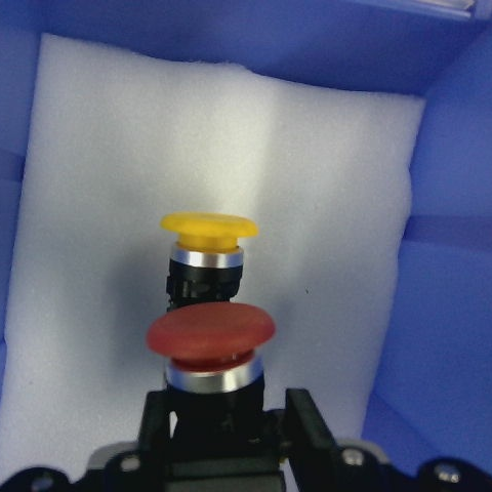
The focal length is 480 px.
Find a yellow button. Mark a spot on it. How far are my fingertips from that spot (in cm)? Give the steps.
Where the fingertips would meet: pixel (226, 417), depth: about 16.0 cm
Yellow button: pixel (204, 231), depth: about 17.5 cm
Ahead = object depth - fingertip depth = 17.5 - 16.0 = 1.5 cm
Right of the fingertips: about -0.7 cm
Down from the fingertips: about -6.3 cm
Straight-line distance = sqrt(ahead^2 + right^2 + down^2) = sqrt(1.5^2 + (-0.7)^2 + (-6.3)^2) = 6.5 cm
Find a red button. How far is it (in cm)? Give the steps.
Location: (206, 333)
Edges: (148, 334), (273, 334)
Span in the image = 273 - 148 = 125 px
Real span: about 4.1 cm
Depth = focal length * real span / span in the image = 480 * 4.1 / 125 = 15.7 cm
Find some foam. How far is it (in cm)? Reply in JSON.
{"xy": [140, 138], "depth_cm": 20.9}
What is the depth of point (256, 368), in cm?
15.0
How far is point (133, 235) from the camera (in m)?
0.21
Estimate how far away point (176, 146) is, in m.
0.21
